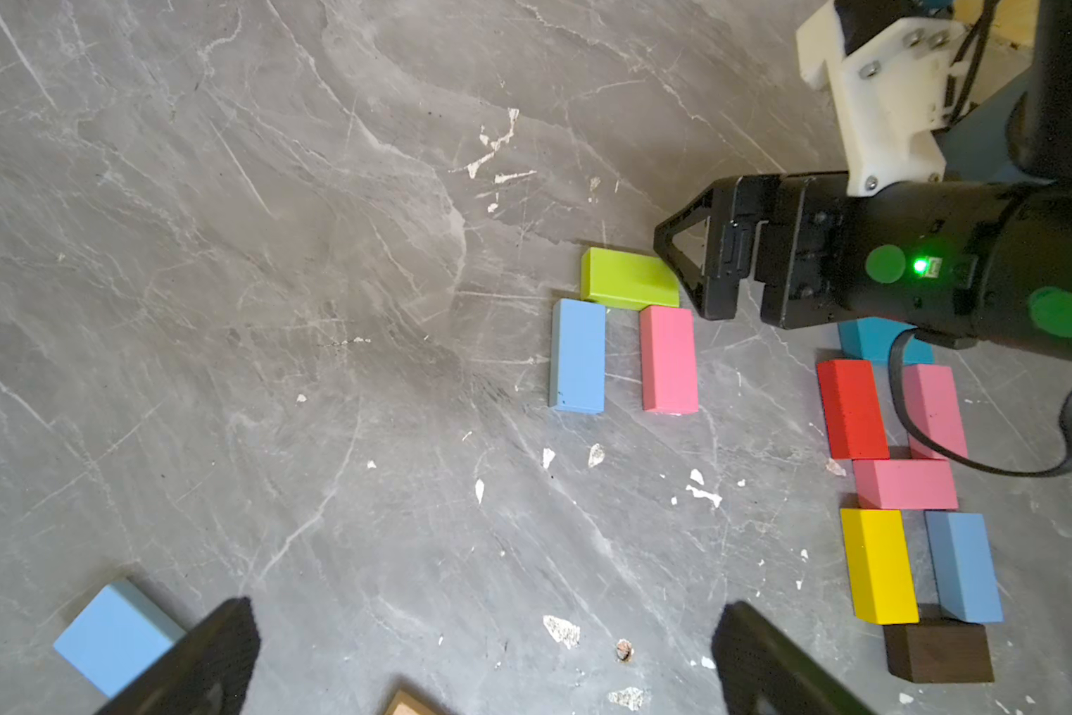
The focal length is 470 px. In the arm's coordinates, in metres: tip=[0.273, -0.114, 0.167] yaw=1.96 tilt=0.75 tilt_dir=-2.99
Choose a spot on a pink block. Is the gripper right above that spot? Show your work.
Pink block: at (667, 324)
Where the gripper would land: (411, 544)
Error right in the image ≈ 0.151 m
Error up in the image ≈ 0.118 m
Image right, in the arm's axes = (cos(yaw), sin(yaw)) = (cos(1.96), sin(1.96)) = (-0.379, 0.925)
Image up, in the arm's axes = (-sin(yaw), cos(yaw)) = (-0.925, -0.379)
Move = error right × image right + error up × image up = 0.151 × (-0.379, 0.925) + 0.118 × (-0.925, -0.379) = (-0.166, 0.095) m
Goal = tip + move = (0.273, -0.114) + (-0.166, 0.095) = (0.107, -0.019) m
Distance to move = √((-0.166)² + 0.095²) = 0.191 m
Lined up (within 0.02 m)? 0.191 ≥ 0.02, so no
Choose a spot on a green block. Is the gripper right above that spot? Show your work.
Green block: at (625, 280)
Where the gripper would land: (411, 544)
Error right in the image ≈ 0.124 m
Error up in the image ≈ 0.142 m
Image right, in the arm's axes = (cos(yaw), sin(yaw)) = (cos(1.96), sin(1.96)) = (-0.379, 0.925)
Image up, in the arm's axes = (-sin(yaw), cos(yaw)) = (-0.925, -0.379)
Move = error right × image right + error up × image up = 0.124 × (-0.379, 0.925) + 0.142 × (-0.925, -0.379) = (-0.178, 0.061) m
Goal = tip + move = (0.273, -0.114) + (-0.178, 0.061) = (0.095, -0.053) m
Distance to move = √((-0.178)² + 0.061²) = 0.188 m
Lined up (within 0.02 m)? 0.188 ≥ 0.02, so no
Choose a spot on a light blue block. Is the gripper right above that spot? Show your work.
Light blue block: at (578, 318)
Where the gripper would land: (411, 544)
Error right in the image ≈ 0.093 m
Error up in the image ≈ 0.118 m
Image right, in the arm's axes = (cos(yaw), sin(yaw)) = (cos(1.96), sin(1.96)) = (-0.379, 0.925)
Image up, in the arm's axes = (-sin(yaw), cos(yaw)) = (-0.925, -0.379)
Move = error right × image right + error up × image up = 0.093 × (-0.379, 0.925) + 0.118 × (-0.925, -0.379) = (-0.144, 0.041) m
Goal = tip + move = (0.273, -0.114) + (-0.144, 0.041) = (0.129, -0.073) m
Distance to move = √((-0.144)² + 0.041²) = 0.150 m
Lined up (within 0.02 m)? 0.150 ≥ 0.02, so no
